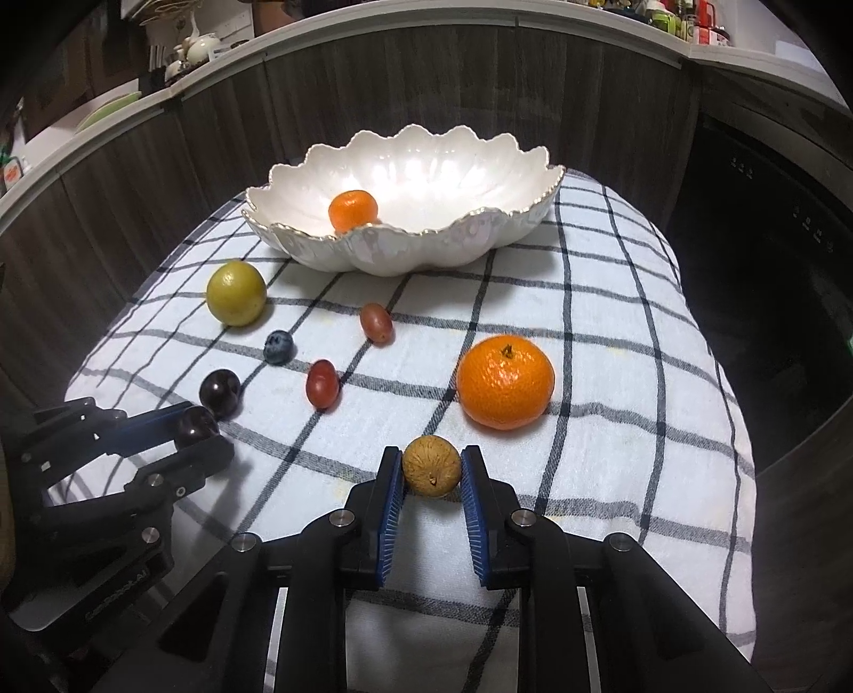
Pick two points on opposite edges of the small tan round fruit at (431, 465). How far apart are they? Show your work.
Physical size ≈ 2.2 cm
Endpoints: (431, 435), (431, 498)
Size in the image = 498 − 435 = 63 px
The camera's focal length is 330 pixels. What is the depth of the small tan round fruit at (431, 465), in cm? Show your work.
Distance from the camera = focal length × physical size ÷ size in the image = 330 × 2.2 ÷ 63 = 11.5 cm
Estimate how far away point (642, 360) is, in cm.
17.1
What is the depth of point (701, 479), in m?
0.121
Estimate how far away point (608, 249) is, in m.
0.252
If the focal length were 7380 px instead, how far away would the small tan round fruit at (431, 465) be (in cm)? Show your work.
Distance from the camera = focal length × physical size ÷ size in the image = 7380 × 2.2 ÷ 63 = 257.7 cm
